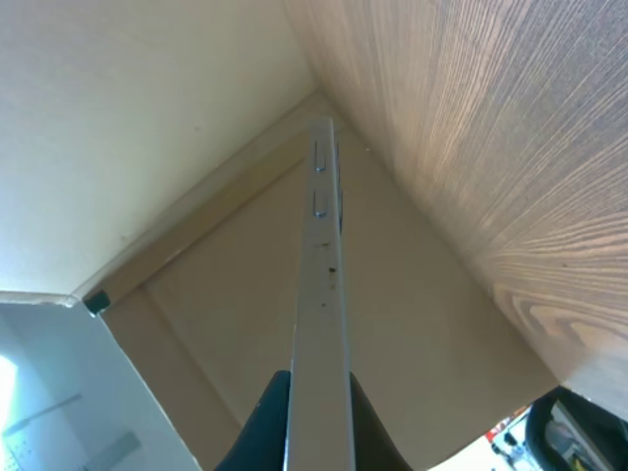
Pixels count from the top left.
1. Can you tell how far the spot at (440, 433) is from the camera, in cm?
78.6
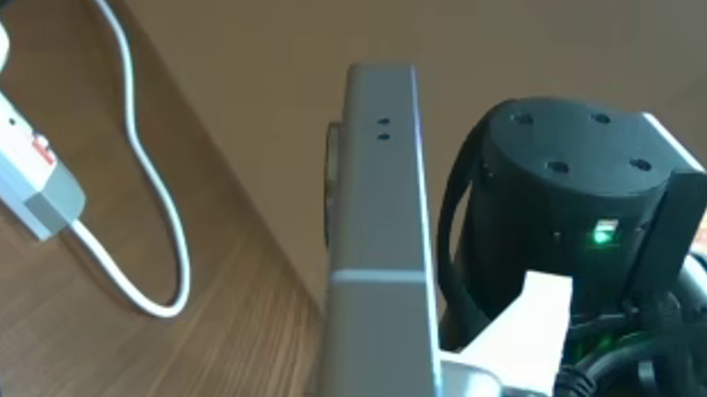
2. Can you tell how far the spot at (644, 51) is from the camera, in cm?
87.4
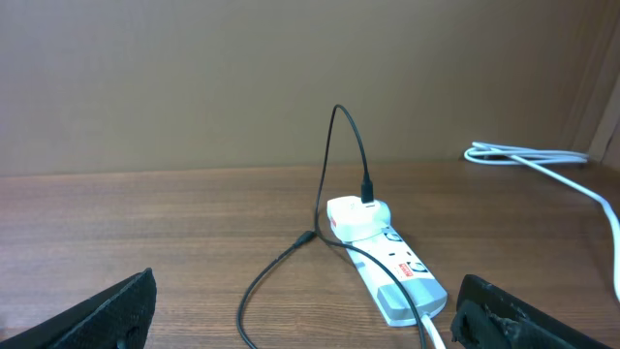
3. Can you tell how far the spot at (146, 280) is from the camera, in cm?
9.0
